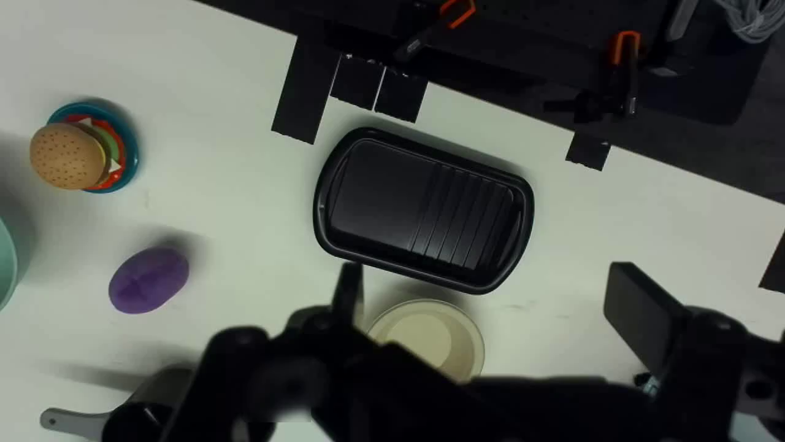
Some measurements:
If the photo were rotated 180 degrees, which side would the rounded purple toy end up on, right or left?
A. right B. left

A

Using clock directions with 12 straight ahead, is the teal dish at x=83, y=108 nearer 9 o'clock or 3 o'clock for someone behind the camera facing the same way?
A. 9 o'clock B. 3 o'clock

A

